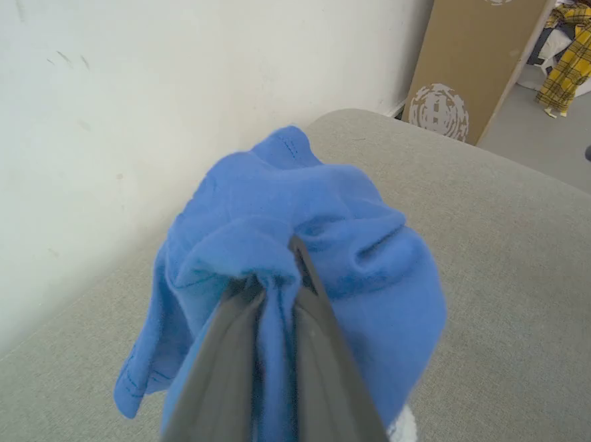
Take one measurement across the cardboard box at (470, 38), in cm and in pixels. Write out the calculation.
Physical size ≈ 25.7 cm
Opposite edges: (428, 24), (526, 57)
Apparent size = √((526 - 428)² + (57 - 24)²) = 103 px
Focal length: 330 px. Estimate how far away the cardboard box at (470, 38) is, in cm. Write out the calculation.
Depth = focal length · physical size / apparent size = 330 · 25.7 / 103 = 82.3 cm
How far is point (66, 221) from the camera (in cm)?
43.7
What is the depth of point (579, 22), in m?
1.459
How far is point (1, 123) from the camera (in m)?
0.326
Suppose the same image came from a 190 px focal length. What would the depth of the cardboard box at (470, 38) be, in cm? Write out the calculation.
Depth = focal length · physical size / apparent size = 190 · 25.7 / 103 = 47.4 cm
